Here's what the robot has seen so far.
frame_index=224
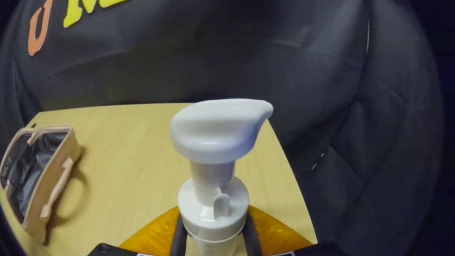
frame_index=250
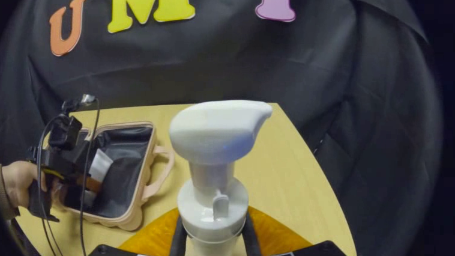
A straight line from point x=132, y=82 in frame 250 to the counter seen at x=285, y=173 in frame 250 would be 692 mm long.
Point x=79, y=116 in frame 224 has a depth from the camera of 526 mm.
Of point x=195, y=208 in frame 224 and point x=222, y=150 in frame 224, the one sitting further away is point x=195, y=208 in frame 224.
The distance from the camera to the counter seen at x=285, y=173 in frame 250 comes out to 506 mm.
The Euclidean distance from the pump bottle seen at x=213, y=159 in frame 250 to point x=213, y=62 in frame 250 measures 704 mm.
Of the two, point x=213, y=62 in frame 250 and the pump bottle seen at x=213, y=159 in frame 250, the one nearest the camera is the pump bottle seen at x=213, y=159 in frame 250.
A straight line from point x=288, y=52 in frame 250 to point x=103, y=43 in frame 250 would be 742 mm long.
